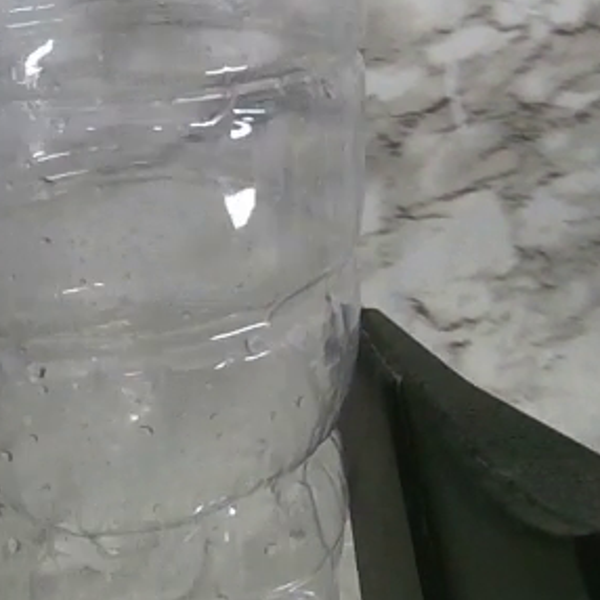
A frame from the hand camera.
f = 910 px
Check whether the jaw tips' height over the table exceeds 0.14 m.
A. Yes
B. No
B. No
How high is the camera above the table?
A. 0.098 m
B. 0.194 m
B. 0.194 m
